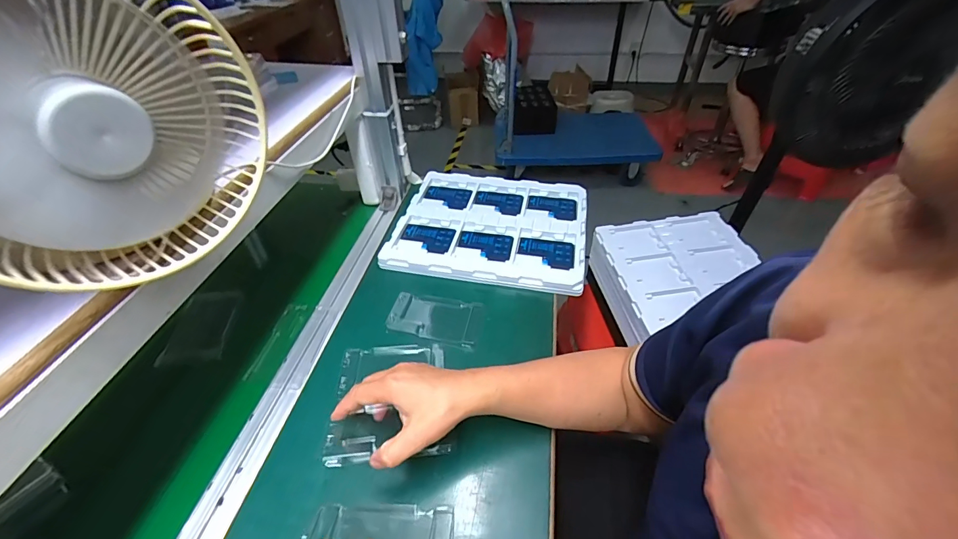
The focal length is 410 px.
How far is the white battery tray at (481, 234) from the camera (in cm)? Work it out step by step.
Endpoints: (382, 245), (586, 274)
Physical span ≈ 35.9 cm
Span in the image = √((586 − 382)² + (274 − 245)²) = 206 px
Distance = focal length × physical span / span in the image = 410 × 35.9 / 206 = 71.5 cm
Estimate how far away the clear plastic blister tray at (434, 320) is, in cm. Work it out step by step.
Endpoints: (390, 310), (481, 327)
Physical span ≈ 13.1 cm
Span in the image = √((481 − 390)² + (327 − 310)²) = 93 px
Distance = focal length × physical span / span in the image = 410 × 13.1 / 93 = 57.8 cm
